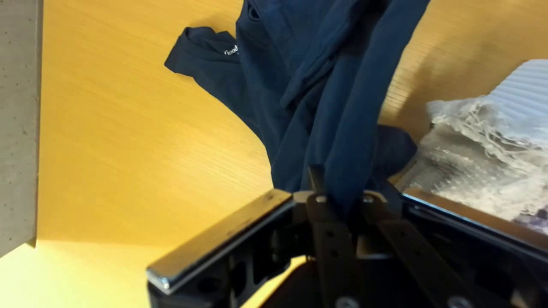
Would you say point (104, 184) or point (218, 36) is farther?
point (104, 184)

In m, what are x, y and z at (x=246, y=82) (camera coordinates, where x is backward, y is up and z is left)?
(-0.384, 0.089, 0.034)

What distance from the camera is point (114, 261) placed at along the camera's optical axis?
62.0cm

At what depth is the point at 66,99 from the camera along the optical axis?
515 mm

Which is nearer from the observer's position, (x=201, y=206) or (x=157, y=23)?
(x=157, y=23)

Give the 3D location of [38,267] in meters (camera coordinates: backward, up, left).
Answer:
(-0.703, -0.251, 0.526)

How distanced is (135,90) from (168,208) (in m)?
0.200

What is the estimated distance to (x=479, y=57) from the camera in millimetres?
338

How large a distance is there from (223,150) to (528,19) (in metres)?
0.384

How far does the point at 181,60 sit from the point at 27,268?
66.3 cm

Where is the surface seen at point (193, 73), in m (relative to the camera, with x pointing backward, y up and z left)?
(-0.411, 0.106, 0.106)

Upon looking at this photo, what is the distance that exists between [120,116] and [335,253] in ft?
1.610

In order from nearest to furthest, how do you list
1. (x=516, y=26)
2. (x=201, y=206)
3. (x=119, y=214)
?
1. (x=516, y=26)
2. (x=201, y=206)
3. (x=119, y=214)

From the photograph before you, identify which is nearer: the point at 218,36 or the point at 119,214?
the point at 218,36

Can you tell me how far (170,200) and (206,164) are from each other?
10.4cm

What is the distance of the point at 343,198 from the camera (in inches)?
5.46

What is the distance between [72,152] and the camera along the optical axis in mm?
552

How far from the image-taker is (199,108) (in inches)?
17.77

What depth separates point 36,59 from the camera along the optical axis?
49.7 cm

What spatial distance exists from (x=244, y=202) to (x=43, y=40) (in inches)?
15.74

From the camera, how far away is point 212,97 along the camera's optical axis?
44.1 cm

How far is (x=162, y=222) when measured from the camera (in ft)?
1.797

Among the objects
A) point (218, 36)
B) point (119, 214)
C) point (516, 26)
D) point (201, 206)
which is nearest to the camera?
point (516, 26)
